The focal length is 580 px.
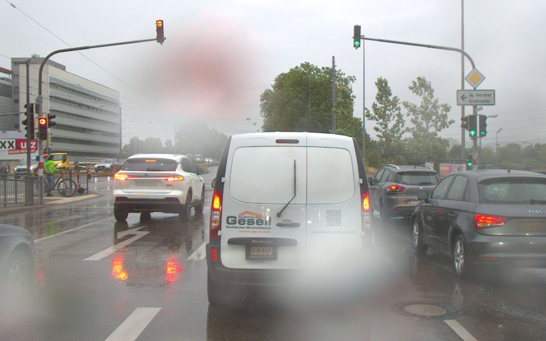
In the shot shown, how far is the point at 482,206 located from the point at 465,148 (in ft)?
75.6

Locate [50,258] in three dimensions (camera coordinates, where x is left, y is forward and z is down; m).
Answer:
(8.67, 23.41, 3.28)

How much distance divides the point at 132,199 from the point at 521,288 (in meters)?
9.70

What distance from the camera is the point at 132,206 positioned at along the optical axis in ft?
47.2

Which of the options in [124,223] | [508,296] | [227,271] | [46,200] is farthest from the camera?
[46,200]

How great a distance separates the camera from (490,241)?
23.4 ft

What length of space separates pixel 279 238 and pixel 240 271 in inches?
19.1

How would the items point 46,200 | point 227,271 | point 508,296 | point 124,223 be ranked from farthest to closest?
point 46,200 > point 124,223 > point 508,296 > point 227,271

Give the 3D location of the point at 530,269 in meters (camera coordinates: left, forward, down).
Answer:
(-3.19, 7.09, 1.17)

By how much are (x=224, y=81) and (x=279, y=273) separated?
74.0 inches

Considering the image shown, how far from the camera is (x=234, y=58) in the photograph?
5769 millimetres

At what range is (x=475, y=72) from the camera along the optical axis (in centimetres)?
2278

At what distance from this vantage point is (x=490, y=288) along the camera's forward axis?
23.5ft

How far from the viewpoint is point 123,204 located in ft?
47.1

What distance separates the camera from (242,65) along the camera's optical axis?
582 centimetres

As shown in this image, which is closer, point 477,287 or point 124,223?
point 477,287

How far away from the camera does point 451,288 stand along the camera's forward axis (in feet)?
23.6

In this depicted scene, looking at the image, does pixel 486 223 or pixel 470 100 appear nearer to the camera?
pixel 486 223

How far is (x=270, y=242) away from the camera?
5767 mm

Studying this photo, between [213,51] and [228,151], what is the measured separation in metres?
0.95

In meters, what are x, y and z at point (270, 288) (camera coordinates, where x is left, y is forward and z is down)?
(0.03, 5.68, 1.09)

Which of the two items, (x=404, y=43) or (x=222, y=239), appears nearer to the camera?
(x=222, y=239)

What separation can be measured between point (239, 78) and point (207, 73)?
31 cm
